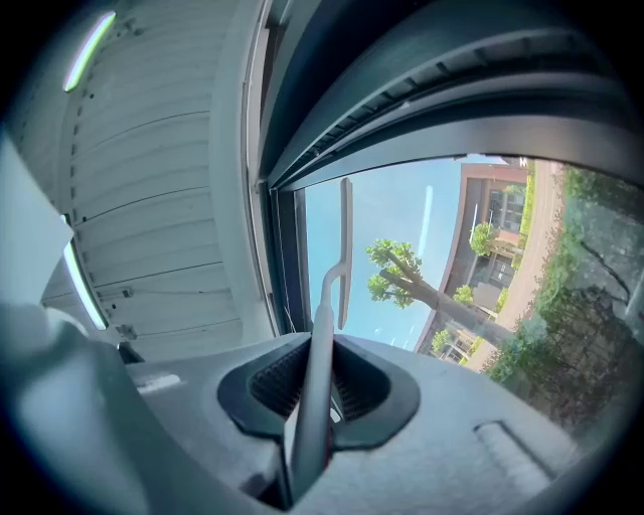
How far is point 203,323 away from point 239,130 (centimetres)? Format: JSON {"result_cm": 186.4}
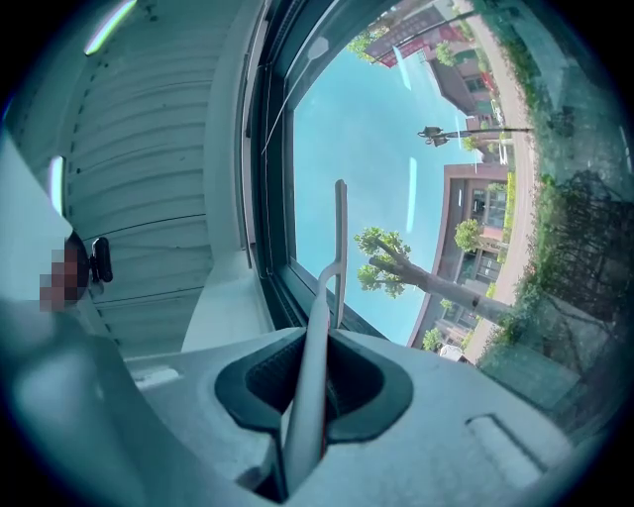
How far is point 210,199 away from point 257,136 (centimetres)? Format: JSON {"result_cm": 92.0}
